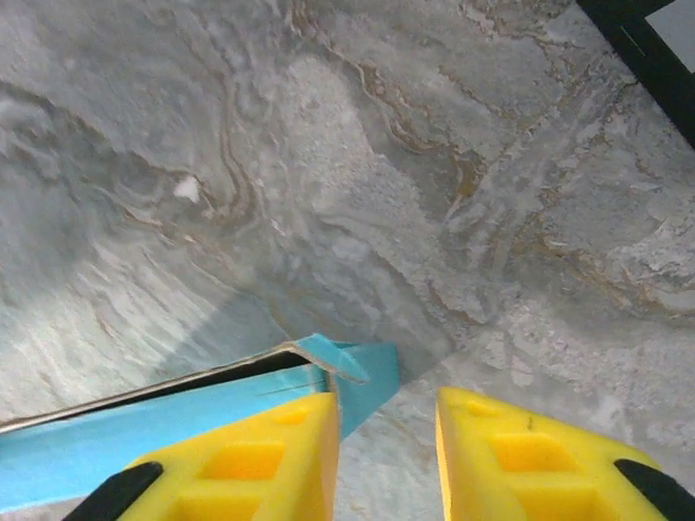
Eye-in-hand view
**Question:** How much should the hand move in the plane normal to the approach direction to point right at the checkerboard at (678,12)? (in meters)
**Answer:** Move 0.155 m to the right and 0.075 m up.

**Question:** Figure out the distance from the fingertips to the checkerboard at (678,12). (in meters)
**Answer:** Looks like 0.262 m.

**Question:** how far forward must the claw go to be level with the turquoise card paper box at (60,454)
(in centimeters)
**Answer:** Something like 4.4 cm.

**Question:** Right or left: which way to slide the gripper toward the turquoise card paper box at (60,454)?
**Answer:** Looks like left.

